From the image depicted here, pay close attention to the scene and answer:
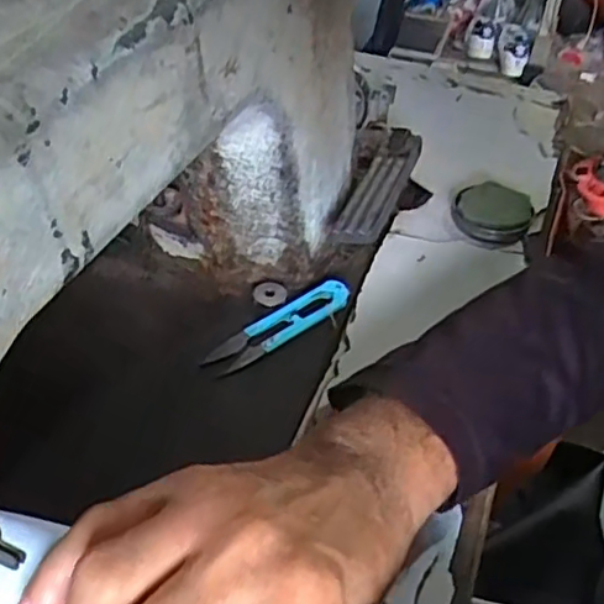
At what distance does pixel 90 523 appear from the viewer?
0.245 meters

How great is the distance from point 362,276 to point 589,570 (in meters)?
0.650

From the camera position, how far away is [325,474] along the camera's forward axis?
283mm

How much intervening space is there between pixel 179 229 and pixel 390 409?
0.668ft

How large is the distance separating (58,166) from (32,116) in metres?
0.017

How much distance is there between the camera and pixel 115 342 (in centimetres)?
42.3

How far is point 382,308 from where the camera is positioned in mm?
440

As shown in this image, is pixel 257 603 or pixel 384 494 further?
pixel 384 494

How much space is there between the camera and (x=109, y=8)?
0.764 ft

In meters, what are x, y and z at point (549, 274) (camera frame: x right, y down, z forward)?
(0.129, -0.014, 0.382)

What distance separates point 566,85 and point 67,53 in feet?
7.819

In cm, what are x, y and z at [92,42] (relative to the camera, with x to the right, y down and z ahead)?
(-6.3, -7.8, 22.0)

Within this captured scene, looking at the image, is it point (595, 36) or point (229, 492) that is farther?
point (595, 36)

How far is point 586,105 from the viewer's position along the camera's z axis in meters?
2.078

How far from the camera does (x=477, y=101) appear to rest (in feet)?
2.072

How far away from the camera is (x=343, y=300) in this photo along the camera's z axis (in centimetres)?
45.5

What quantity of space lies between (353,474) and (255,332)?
0.161 metres

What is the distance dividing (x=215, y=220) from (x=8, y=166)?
232 millimetres

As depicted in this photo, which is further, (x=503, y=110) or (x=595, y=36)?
(x=595, y=36)

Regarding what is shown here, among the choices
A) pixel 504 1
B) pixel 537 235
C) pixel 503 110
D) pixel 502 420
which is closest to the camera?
pixel 502 420

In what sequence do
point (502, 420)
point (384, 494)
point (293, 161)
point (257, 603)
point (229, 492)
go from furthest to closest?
1. point (293, 161)
2. point (502, 420)
3. point (384, 494)
4. point (229, 492)
5. point (257, 603)

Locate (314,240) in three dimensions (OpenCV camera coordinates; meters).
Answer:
(0.008, -0.038, 0.447)

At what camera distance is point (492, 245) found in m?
0.487
